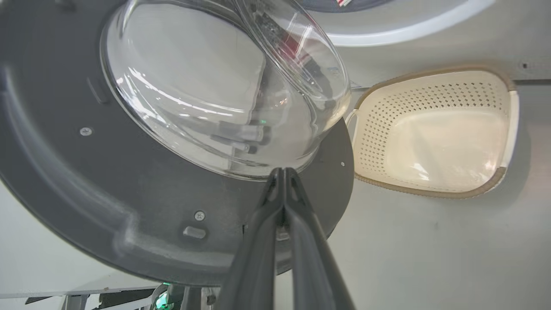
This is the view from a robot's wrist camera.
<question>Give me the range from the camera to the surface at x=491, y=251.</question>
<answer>Around 371 mm</answer>
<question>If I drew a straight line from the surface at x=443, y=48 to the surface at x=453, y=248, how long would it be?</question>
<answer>Around 396 mm</answer>
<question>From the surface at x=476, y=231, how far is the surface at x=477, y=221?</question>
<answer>Around 19 mm</answer>
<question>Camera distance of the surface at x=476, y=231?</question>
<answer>Around 400 mm</answer>
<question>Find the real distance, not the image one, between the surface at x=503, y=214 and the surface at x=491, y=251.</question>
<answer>Around 72 mm</answer>
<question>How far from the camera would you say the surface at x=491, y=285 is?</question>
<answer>Around 357 mm</answer>
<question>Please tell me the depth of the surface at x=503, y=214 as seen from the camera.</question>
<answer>Around 370 mm</answer>
